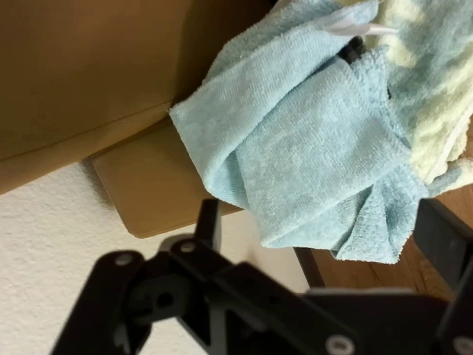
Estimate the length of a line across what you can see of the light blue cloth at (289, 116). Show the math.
Actual size ~ 18.0 cm
Opposite edges: (263, 19), (325, 248)
Size in the image = sqrt((325 - 263)**2 + (248 - 19)**2) = 237 px
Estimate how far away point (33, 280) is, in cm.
31.7
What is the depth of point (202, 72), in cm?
29.3
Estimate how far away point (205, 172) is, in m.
0.259
